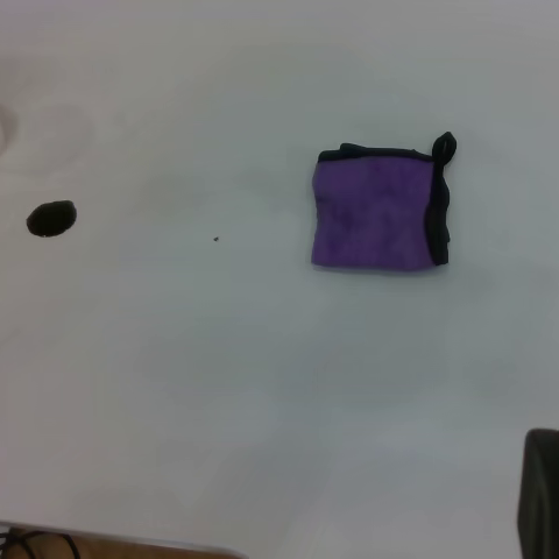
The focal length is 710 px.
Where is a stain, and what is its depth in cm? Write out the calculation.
Position in the image: (52, 218)
Edges: (27, 224), (76, 214)
Apparent span = √((76 - 27)² + (224 - 214)²) = 50 px
Physical span ≈ 4.3 cm
Depth = focal length × physical span / apparent span = 710 × 4.3 / 50 = 61.1 cm
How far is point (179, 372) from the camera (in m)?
0.533
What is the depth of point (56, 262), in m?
0.598
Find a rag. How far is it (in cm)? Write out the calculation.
Position in the image: (376, 211)
Edges: (314, 200), (448, 202)
Apparent span = √((448 - 314)² + (202 - 200)²) = 134 px
Physical span ≈ 11.2 cm
Depth = focal length × physical span / apparent span = 710 × 11.2 / 134 = 59.3 cm
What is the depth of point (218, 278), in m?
0.574
